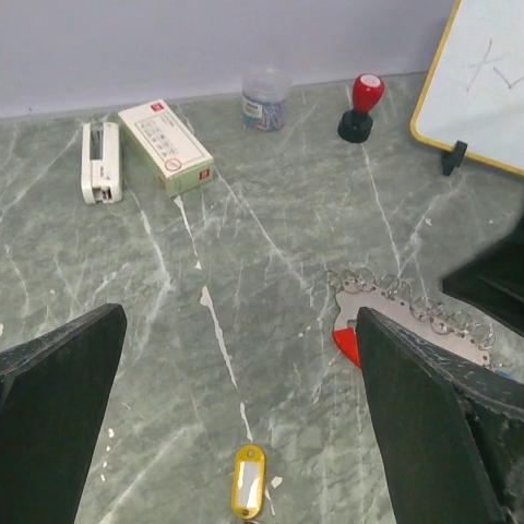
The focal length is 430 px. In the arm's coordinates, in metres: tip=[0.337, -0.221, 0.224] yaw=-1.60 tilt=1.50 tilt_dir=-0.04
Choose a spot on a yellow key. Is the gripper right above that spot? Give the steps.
Yellow key: pixel (249, 474)
Going straight down, the gripper lands at: (227, 455)
Offset right in the picture ≈ 0.017 m
Offset up in the picture ≈ -0.012 m
Picture right, in the arm's axes = (cos(yaw), sin(yaw)) = (cos(-1.60), sin(-1.60)) = (-0.029, -1.000)
Picture up, in the arm's axes = (-sin(yaw), cos(yaw)) = (1.000, -0.029)
Move = offset right · picture right + offset up · picture up = 0.017 · (-0.029, -1.000) + (-0.012) · (1.000, -0.029) = (-0.012, -0.017) m
Target = tip + move = (0.337, -0.221) + (-0.012, -0.017) = (0.325, -0.238) m
Length of the move = √((-0.012)² + (-0.017)²) = 0.021 m
Lined up (within 0.02 m)? 0.021 ≥ 0.02, so no
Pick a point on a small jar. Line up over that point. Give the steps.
Small jar: pixel (265, 84)
Going straight down, the gripper lands at: (227, 455)
Offset right in the picture ≈ 0.022 m
Offset up in the picture ≈ 0.395 m
Picture right, in the arm's axes = (cos(yaw), sin(yaw)) = (cos(-1.60), sin(-1.60)) = (-0.029, -1.000)
Picture up, in the arm's axes = (-sin(yaw), cos(yaw)) = (1.000, -0.029)
Move = offset right · picture right + offset up · picture up = 0.022 · (-0.029, -1.000) + 0.395 · (1.000, -0.029) = (0.394, -0.033) m
Target = tip + move = (0.337, -0.221) + (0.394, -0.033) = (0.731, -0.254) m
Length of the move = √(0.394² + (-0.033)²) = 0.395 m
Already lined up (within 0.02 m)? 0.395 ≥ 0.02, so no
